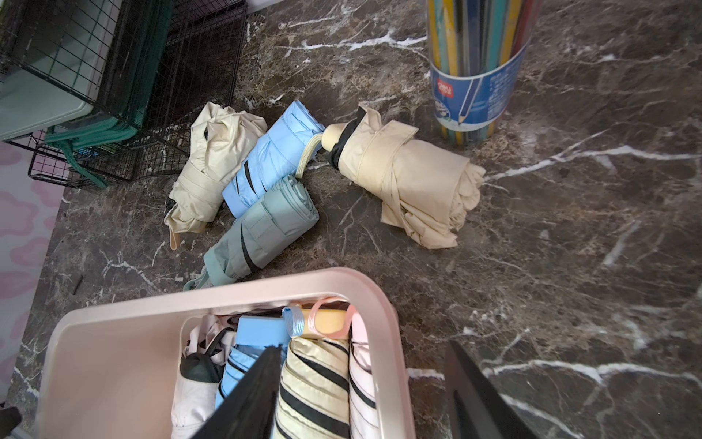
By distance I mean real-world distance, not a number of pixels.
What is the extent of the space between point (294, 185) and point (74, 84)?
8.60 inches

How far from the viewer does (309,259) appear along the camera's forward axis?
299mm

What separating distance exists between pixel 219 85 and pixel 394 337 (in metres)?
0.475

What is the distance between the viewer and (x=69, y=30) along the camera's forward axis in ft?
0.826

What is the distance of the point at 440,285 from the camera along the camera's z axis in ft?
0.792

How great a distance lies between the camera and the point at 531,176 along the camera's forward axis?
0.232m

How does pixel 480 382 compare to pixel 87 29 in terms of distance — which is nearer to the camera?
pixel 480 382

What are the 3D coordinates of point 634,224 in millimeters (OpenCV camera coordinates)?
(233, 3, 199)

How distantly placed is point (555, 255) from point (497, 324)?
76mm

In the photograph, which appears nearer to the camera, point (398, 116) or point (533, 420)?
point (533, 420)

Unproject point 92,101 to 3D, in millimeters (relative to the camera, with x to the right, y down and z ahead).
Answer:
(-246, -106, 236)

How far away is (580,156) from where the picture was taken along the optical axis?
221 millimetres

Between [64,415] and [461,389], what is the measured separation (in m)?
0.308

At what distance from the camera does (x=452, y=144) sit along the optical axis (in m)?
0.263

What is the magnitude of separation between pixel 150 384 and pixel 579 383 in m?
0.398

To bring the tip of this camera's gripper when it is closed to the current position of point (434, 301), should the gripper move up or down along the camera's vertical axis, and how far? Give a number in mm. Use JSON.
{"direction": "down", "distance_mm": 23}

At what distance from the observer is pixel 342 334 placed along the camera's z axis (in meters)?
0.212

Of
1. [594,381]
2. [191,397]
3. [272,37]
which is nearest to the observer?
[594,381]

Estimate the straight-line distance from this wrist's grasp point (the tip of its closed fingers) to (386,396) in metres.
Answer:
0.027

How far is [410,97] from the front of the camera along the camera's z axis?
0.956 ft

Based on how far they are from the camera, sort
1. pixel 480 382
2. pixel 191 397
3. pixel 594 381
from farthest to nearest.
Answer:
1. pixel 191 397
2. pixel 594 381
3. pixel 480 382

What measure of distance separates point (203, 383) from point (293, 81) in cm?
36.5

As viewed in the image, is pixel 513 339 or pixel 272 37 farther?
pixel 272 37

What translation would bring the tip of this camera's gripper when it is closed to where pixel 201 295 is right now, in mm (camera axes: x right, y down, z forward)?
(-99, -6, 63)

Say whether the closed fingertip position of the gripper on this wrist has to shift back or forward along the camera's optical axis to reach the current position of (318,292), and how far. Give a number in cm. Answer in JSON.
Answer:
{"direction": "forward", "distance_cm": 3.5}

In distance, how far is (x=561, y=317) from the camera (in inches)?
8.06

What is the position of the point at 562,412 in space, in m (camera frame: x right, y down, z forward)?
(0.169, 0.142, 0.194)
